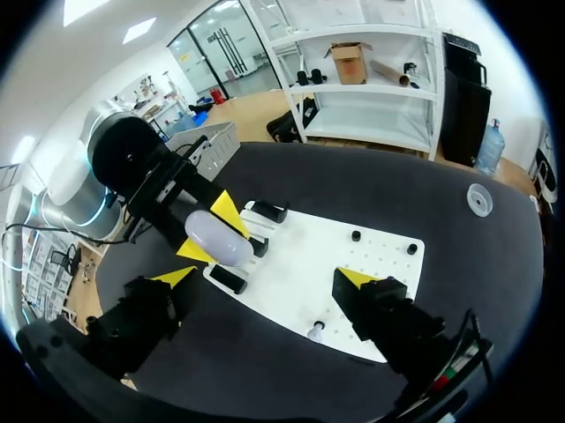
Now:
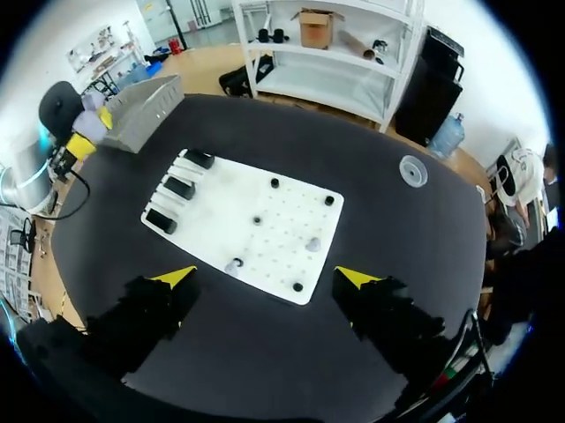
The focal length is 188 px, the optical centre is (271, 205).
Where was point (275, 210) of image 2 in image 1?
[359, 265]
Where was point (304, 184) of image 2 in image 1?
[383, 234]
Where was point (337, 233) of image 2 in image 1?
[421, 283]
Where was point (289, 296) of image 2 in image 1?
[373, 357]
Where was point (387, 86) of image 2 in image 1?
[426, 110]
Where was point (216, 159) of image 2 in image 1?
[289, 212]
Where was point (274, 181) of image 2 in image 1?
[355, 233]
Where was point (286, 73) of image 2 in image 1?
[331, 114]
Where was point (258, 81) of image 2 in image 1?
[305, 126]
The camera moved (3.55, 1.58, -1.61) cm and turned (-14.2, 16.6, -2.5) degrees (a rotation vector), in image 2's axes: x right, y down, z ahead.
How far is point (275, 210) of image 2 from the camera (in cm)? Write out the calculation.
In image 1: (359, 265)
Lens distortion: too large to triangulate
Depth by eye ≈ 25.5 cm
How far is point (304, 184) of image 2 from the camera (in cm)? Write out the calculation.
In image 1: (383, 234)
Lens distortion: too large to triangulate
Depth by eye ≈ 26.7 cm
